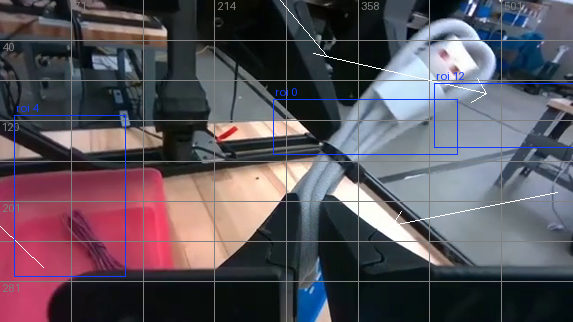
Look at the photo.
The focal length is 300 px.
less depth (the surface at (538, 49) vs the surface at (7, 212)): surface at (7, 212)
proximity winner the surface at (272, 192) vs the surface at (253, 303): surface at (253, 303)
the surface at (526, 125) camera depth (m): 3.99
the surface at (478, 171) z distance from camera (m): 2.87
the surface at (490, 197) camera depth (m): 2.52
